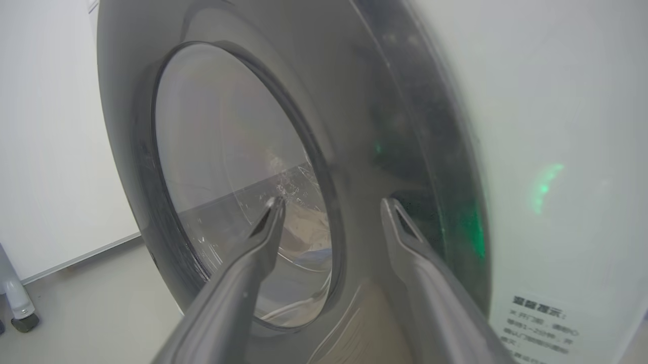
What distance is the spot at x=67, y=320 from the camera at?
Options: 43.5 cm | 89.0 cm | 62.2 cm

62.2 cm

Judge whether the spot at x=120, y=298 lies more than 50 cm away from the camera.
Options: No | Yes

Yes

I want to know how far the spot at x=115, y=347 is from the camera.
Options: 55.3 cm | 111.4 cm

55.3 cm

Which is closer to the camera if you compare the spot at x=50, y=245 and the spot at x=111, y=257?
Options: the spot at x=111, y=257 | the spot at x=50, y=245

the spot at x=50, y=245

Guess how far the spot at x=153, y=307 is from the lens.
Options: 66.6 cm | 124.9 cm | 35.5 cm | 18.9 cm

66.6 cm

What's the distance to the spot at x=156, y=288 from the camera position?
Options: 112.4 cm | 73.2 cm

73.2 cm

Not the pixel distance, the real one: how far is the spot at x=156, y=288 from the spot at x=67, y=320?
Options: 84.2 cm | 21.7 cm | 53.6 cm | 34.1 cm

21.7 cm

